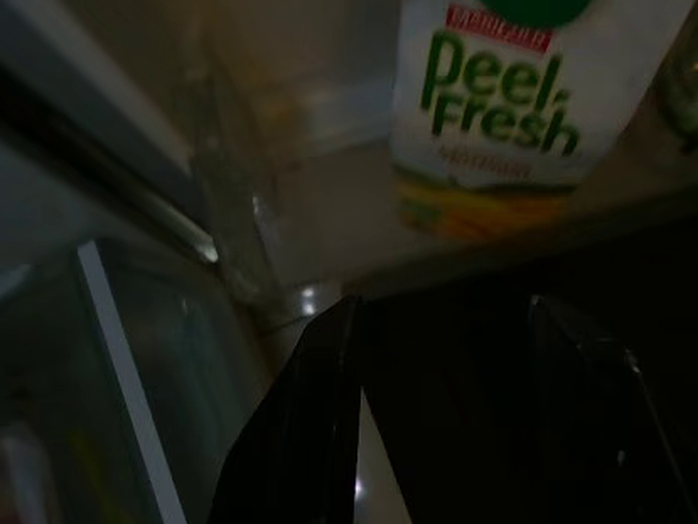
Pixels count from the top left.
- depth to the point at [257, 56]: 331 millimeters.
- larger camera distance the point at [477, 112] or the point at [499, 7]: The point at [477, 112].
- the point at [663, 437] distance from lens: 71 millimeters.
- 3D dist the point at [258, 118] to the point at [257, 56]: 39 millimeters.
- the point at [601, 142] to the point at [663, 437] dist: 130 millimeters.
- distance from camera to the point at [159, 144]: 299 millimeters.
